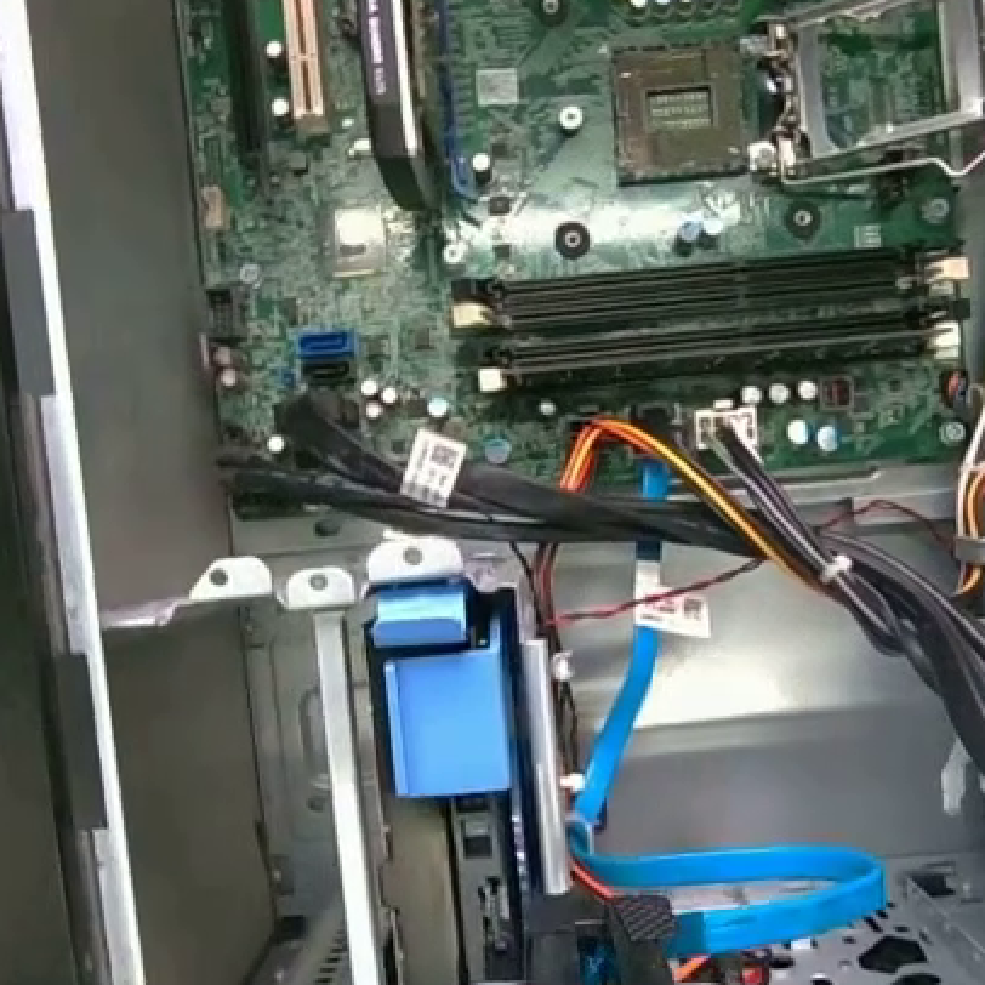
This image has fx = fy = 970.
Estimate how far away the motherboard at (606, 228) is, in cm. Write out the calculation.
Actual size: about 24.5 cm
Edges: (200, 228), (957, 228)
Size in pixels = 957 - 200 = 757 px
Depth = focal length * actual size / size in pixels = 970 * 24.5 / 757 = 31.4 cm
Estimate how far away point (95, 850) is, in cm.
17.0
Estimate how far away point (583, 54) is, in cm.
30.9
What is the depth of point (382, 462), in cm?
25.1
